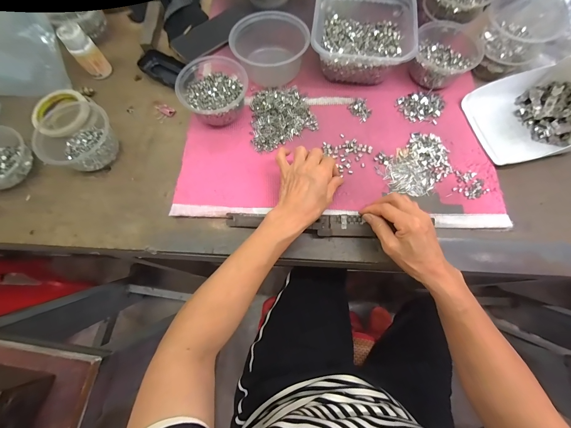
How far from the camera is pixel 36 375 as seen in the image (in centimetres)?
35.4

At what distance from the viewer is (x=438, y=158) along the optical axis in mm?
420

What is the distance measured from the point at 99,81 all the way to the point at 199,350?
545mm

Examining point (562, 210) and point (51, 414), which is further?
point (562, 210)

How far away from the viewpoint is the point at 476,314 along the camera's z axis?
1.014 ft

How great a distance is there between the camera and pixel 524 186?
40.6 centimetres

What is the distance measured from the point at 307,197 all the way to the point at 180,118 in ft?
1.007

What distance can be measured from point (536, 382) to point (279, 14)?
2.077 feet

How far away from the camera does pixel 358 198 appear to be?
1.335 ft

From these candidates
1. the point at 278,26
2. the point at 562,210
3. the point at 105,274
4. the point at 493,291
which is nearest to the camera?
the point at 562,210

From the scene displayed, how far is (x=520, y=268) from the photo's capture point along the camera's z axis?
37.3 centimetres

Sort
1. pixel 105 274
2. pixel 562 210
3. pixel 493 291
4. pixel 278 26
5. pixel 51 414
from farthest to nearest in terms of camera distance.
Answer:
pixel 105 274 → pixel 493 291 → pixel 278 26 → pixel 562 210 → pixel 51 414

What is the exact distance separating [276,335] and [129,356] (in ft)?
0.923

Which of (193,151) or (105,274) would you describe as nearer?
(193,151)

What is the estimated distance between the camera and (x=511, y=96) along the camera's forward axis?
1.502 ft

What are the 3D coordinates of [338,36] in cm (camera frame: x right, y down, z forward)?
(10.2, -34.0, 48.6)

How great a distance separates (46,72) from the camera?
1.538ft

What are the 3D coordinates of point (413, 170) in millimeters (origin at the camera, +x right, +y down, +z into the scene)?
(211, -72, 417)

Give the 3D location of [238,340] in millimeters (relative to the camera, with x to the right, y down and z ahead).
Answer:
(-178, 475, 955)

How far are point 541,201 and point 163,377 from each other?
0.578 m

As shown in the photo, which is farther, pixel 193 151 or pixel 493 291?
pixel 493 291

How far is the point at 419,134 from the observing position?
0.438m

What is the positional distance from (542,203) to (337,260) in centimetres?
34.2
